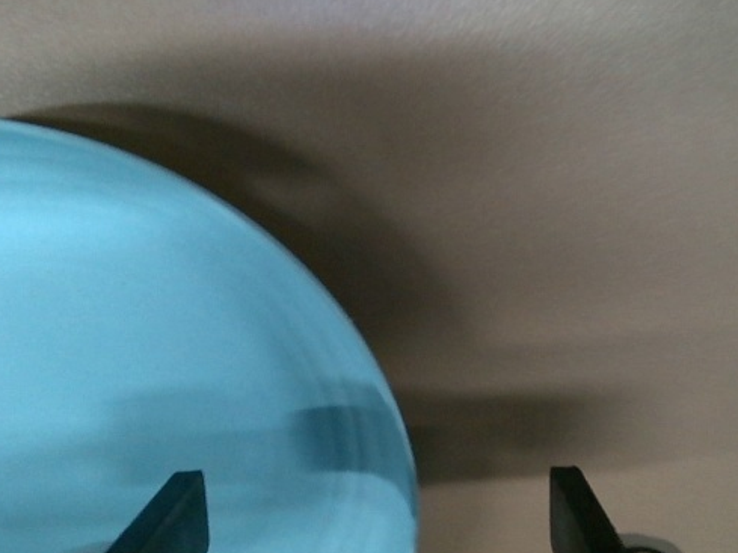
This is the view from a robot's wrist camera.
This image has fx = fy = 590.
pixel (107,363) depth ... 7 inches
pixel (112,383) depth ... 7 inches
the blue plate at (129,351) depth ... 7 inches
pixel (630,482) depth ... 7 inches
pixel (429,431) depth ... 7 inches
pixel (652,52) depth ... 5 inches
